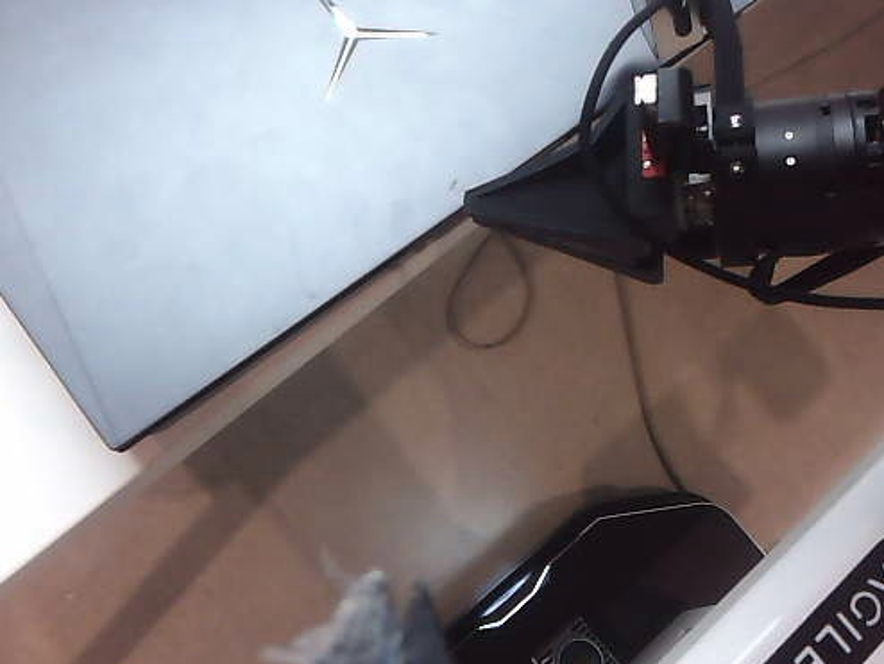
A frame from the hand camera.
Does the lid at (206, 161) appear on the right-hand side relative to the gripper? no
Please tell me the depth of the lid at (206, 161) as seen from the camera. Report lengths in m. Just the number. 0.35
